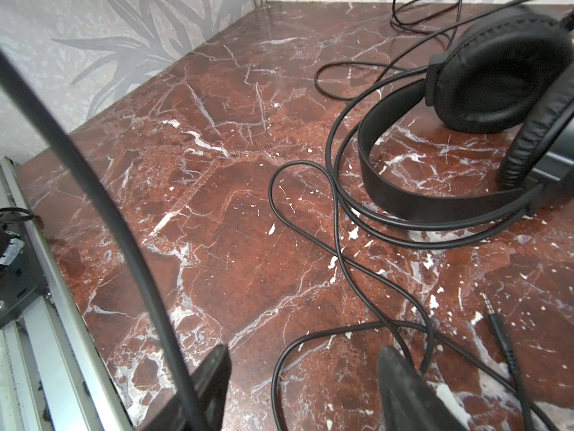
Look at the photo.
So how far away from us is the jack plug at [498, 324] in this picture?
15.3 centimetres
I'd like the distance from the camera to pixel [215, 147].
36.4 centimetres
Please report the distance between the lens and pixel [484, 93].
22.7 centimetres
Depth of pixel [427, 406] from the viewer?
6.1 centimetres
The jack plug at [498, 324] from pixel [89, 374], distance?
32.6 centimetres
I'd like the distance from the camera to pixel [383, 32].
43.5 centimetres
